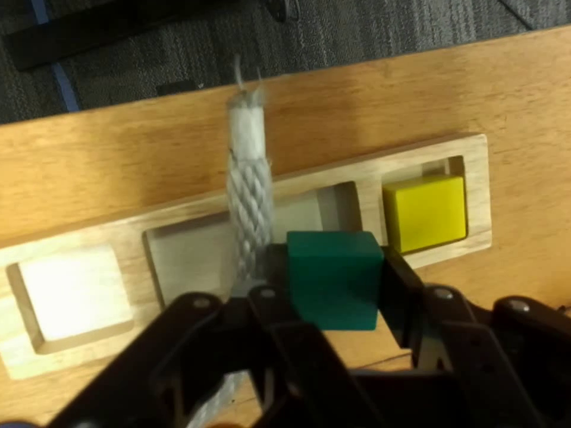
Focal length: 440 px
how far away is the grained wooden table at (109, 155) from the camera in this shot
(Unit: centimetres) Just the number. 16.5
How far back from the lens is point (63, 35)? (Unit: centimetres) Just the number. 83.5
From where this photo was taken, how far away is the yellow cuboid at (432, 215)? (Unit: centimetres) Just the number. 19.4
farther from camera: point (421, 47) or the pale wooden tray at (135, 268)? point (421, 47)
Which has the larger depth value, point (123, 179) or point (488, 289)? point (488, 289)
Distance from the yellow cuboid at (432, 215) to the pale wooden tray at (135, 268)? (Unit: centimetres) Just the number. 12.6
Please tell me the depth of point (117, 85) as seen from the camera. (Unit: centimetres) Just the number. 95.6
